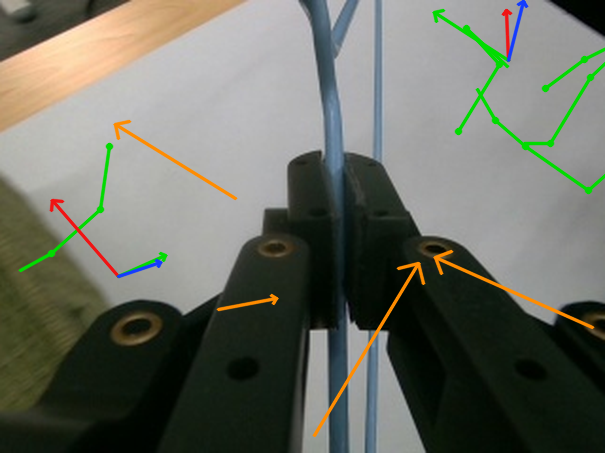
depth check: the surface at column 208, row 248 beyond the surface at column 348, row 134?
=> no
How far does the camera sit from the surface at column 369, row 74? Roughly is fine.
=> roughly 43cm
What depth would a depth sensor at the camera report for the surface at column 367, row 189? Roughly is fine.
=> roughly 10cm
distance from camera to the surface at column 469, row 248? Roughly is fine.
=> roughly 35cm
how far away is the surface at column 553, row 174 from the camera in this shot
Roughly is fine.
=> roughly 40cm
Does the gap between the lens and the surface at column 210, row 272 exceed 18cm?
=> yes
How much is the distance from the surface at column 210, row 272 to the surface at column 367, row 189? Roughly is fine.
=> roughly 25cm
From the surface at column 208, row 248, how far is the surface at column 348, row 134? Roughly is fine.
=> roughly 17cm
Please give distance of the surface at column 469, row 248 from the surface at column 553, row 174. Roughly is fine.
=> roughly 13cm
